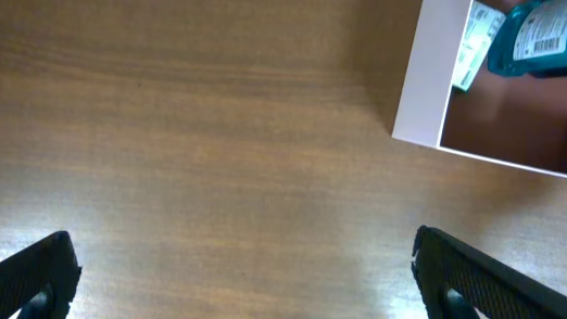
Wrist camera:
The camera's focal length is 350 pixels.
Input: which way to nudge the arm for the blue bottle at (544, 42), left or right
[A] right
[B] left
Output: A
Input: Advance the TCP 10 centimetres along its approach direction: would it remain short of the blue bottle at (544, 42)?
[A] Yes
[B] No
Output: A
